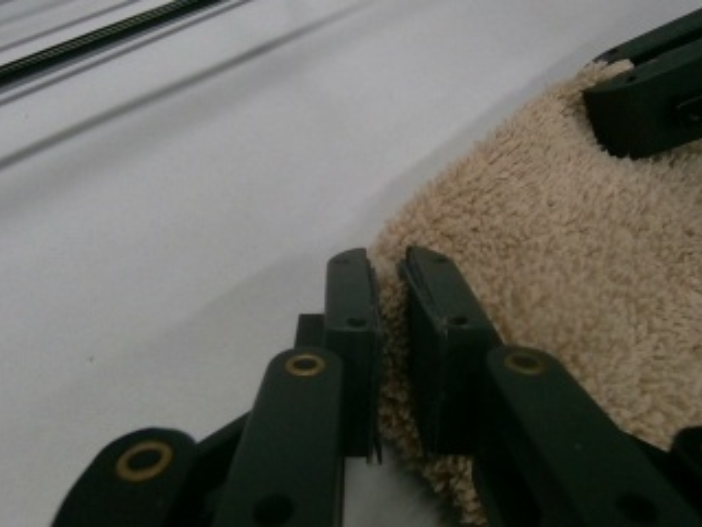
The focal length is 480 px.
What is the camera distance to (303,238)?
0.122 metres

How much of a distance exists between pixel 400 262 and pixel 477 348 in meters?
0.028

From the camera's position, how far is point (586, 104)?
11.8 centimetres

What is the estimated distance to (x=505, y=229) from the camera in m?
0.098

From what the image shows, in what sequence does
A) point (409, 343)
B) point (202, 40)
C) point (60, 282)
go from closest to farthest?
point (409, 343)
point (60, 282)
point (202, 40)

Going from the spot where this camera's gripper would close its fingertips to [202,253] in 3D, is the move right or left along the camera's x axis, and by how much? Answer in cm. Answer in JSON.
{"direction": "left", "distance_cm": 4.3}

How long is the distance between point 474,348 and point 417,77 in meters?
0.109

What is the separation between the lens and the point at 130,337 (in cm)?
10.4

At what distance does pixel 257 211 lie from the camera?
4.84 inches

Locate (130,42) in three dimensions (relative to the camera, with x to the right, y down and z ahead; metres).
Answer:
(-0.067, -0.067, 0.141)

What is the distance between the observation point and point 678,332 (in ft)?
0.314

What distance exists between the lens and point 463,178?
101 millimetres

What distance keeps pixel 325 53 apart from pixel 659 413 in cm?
13.1

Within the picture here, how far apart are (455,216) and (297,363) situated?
0.049m

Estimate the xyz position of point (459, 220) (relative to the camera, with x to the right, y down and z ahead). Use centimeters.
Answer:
(2.2, -0.9, 9.7)

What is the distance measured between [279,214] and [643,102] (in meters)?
0.090

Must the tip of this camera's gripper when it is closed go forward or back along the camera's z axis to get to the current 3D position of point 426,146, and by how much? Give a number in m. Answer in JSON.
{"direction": "forward", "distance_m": 0.027}

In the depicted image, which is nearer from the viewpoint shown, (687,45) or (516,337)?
(516,337)

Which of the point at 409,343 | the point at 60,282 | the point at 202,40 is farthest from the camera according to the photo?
the point at 202,40

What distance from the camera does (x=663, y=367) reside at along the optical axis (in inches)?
3.61

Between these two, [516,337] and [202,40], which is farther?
[202,40]

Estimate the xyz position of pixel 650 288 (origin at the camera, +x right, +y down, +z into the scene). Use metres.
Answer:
(0.062, 0.005, 0.099)

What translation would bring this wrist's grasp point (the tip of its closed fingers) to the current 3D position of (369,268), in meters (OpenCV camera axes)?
(-0.003, -0.006, -0.022)

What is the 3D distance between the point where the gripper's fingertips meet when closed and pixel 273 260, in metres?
0.027

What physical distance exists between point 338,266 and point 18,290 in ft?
0.243

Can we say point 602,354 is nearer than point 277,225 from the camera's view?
Yes

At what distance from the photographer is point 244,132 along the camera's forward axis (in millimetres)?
133
